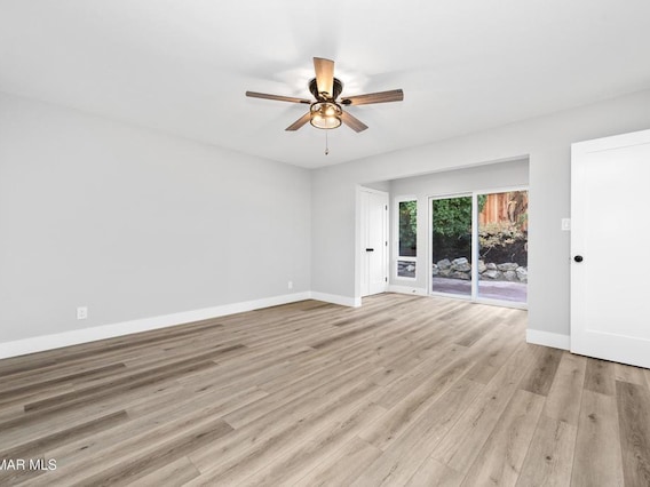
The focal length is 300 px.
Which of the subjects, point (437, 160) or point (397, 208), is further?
point (397, 208)

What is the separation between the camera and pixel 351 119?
2.86 m

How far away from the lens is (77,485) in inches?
58.5

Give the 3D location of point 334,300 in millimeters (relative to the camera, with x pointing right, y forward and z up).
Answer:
(201, 5607, -1055)

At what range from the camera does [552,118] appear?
3246mm

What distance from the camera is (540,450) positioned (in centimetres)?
161

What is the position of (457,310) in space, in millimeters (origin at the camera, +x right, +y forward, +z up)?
(2240, 4948, -1126)

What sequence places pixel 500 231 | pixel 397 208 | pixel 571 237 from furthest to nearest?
pixel 397 208 > pixel 500 231 > pixel 571 237

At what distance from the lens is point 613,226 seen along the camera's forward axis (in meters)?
2.79

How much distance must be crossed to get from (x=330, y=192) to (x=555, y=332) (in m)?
4.04

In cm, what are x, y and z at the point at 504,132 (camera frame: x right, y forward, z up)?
(222, 359, 138)

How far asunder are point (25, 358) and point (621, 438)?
4.90m

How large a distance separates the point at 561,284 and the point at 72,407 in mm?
4554

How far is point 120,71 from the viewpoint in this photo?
2.69 meters

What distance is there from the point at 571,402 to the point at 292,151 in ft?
14.6

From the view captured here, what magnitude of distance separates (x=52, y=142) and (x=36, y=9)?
1773 millimetres

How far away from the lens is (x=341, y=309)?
16.8ft

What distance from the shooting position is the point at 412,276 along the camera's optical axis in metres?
6.51

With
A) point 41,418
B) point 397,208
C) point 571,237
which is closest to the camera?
point 41,418

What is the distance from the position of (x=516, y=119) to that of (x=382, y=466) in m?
3.78

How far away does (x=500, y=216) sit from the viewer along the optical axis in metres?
5.47

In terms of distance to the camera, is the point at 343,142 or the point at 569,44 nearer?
the point at 569,44

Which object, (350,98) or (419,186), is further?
(419,186)
